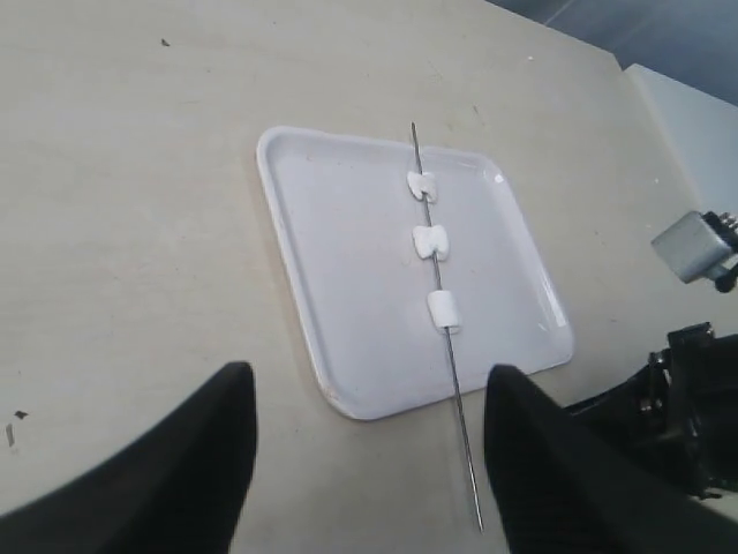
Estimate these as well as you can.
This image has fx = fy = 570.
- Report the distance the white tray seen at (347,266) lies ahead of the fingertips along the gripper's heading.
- 23.6 centimeters
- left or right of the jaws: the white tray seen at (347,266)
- Left
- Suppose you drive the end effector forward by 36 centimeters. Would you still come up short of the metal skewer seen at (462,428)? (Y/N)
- N
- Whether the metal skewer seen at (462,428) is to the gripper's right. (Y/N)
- Y
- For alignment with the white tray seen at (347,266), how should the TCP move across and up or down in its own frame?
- Left 1.5 centimeters, then down 6.5 centimeters
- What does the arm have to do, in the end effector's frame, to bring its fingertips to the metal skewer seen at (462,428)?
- Right 5.9 centimeters, then down 16.0 centimeters, then forward 19.8 centimeters
